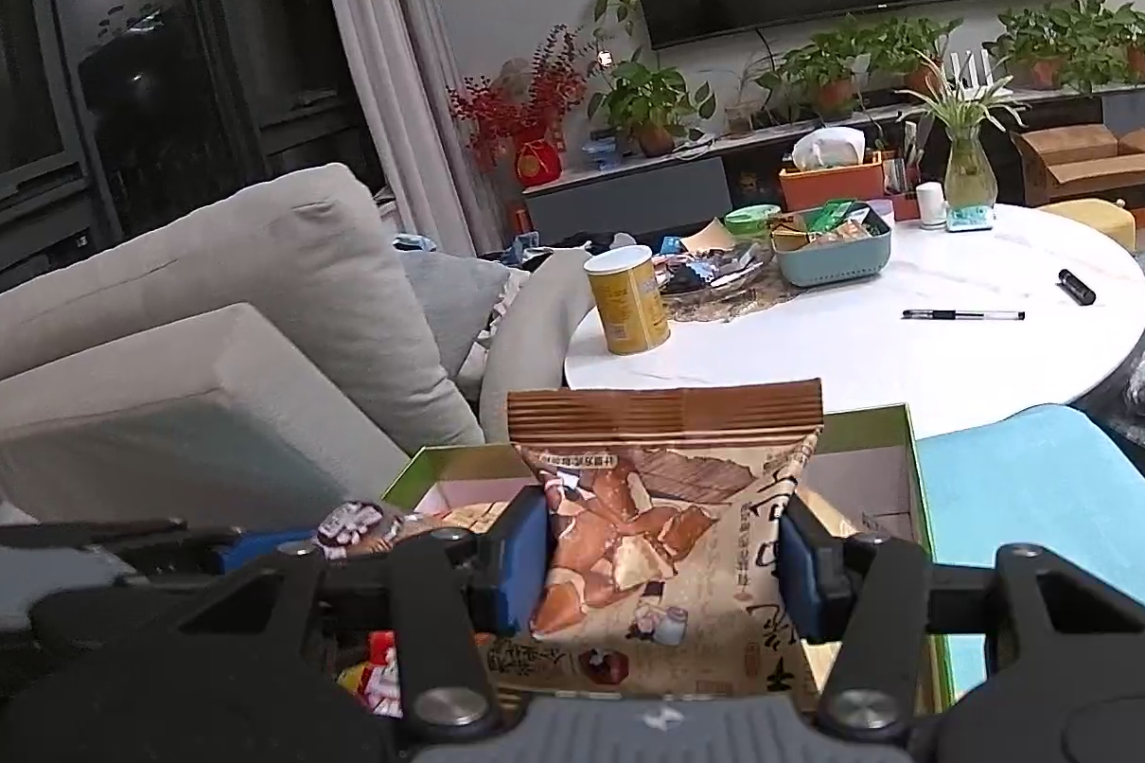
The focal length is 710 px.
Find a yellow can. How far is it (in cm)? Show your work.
Pixel: (621, 275)
Endpoints: (598, 308), (659, 293)
Size in the image = √((659 - 598)² + (308 - 293)²) = 63 px
Physical size ≈ 7.6 cm
Depth = focal length × physical size / size in the image = 710 × 7.6 / 63 = 85.7 cm
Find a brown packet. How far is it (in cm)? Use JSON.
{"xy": [668, 489], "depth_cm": 13.7}
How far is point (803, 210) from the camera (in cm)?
112.8
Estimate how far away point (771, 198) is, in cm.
228.0
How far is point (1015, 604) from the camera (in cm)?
7.1
